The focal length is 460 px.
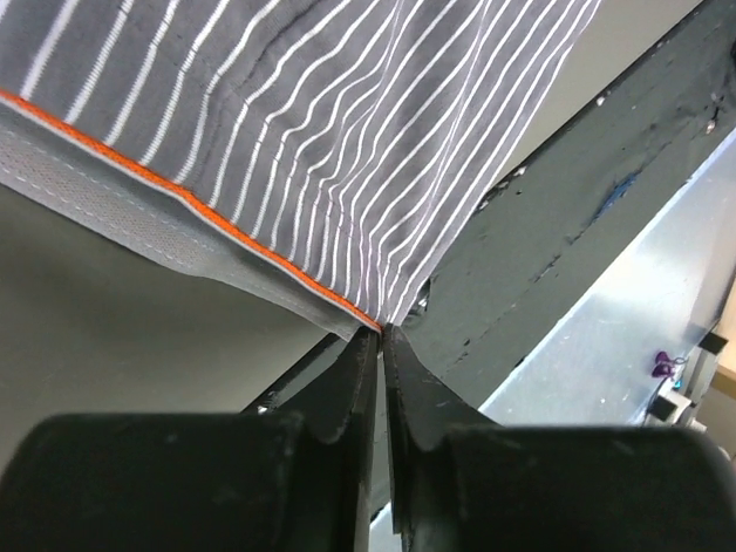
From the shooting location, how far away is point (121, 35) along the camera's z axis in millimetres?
80

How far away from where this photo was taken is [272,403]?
15.3cm

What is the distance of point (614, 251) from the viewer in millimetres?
268

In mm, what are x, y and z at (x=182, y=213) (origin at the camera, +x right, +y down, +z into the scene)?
(-42, -14, 103)

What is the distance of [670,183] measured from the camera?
0.912 feet

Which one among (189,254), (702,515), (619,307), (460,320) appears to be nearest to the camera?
(702,515)

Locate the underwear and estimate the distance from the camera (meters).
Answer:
(347, 136), 0.119 meters

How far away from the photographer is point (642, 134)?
0.758 feet

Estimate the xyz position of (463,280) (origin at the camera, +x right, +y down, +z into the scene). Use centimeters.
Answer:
(3.9, 0.2, 18.8)

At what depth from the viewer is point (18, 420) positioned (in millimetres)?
104

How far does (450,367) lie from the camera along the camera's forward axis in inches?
8.16

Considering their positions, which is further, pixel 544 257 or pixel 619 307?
pixel 619 307

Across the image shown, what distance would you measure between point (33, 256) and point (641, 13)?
230 mm

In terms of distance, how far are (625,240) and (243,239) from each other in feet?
0.81

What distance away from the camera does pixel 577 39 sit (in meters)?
0.16

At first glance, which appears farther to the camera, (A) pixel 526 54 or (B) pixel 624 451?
(A) pixel 526 54

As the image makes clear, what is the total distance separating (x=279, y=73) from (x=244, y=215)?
0.03 m

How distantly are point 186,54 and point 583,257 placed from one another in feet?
0.72
